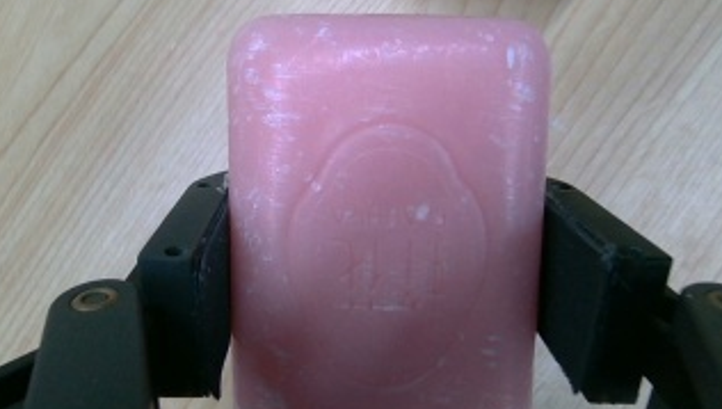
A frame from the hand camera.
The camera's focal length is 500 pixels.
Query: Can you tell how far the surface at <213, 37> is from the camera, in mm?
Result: Its depth is about 150 millimeters.
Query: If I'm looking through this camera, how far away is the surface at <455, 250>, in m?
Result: 0.070 meters.
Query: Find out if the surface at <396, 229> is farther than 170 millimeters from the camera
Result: No.
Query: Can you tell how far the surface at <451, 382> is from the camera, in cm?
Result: I'd say 7.5 centimeters.
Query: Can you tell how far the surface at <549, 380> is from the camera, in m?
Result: Roughly 0.162 meters.
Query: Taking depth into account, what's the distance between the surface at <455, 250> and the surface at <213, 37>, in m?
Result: Around 0.115 meters.
